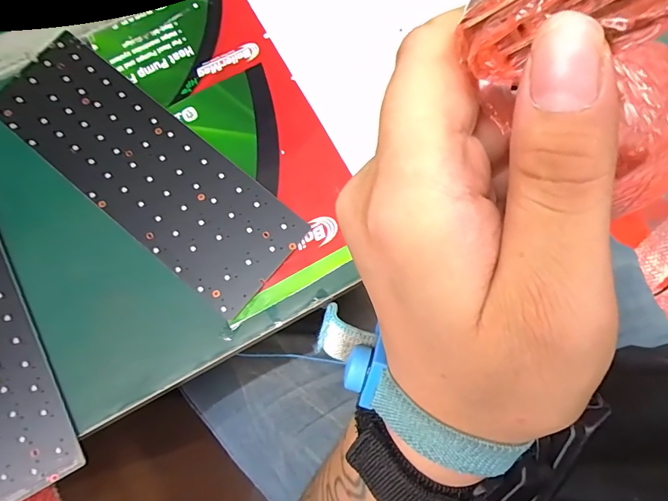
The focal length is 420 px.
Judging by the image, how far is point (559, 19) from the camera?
3.10 inches

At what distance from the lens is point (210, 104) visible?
14.43 inches

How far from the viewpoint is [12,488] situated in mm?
321

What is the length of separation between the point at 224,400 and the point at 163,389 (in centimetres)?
18.3

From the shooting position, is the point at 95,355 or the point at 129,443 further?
the point at 129,443

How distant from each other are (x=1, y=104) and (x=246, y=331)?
29.1 centimetres

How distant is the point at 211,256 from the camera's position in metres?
0.332

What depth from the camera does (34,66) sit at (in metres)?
0.389

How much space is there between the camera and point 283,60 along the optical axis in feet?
1.205

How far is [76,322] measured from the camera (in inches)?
13.91

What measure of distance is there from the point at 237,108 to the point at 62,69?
15.8 centimetres

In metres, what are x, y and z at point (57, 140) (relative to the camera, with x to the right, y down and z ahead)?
(-0.228, -0.092, 0.373)

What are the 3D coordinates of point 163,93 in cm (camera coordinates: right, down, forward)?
(-14.3, -13.4, 37.1)

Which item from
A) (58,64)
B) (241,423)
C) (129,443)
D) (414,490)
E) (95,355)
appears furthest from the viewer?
(129,443)

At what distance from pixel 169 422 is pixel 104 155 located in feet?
1.494

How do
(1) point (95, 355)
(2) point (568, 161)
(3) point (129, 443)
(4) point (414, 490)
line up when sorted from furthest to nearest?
1. (3) point (129, 443)
2. (1) point (95, 355)
3. (4) point (414, 490)
4. (2) point (568, 161)

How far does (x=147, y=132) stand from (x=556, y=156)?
13.90 inches

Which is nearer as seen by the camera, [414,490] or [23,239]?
[414,490]

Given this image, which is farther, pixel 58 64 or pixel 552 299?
pixel 58 64

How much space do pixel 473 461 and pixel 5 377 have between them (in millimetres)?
352

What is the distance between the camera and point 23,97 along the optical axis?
385mm

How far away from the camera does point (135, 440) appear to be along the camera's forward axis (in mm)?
591

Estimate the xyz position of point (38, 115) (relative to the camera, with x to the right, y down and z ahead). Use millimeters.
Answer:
(-246, -114, 378)
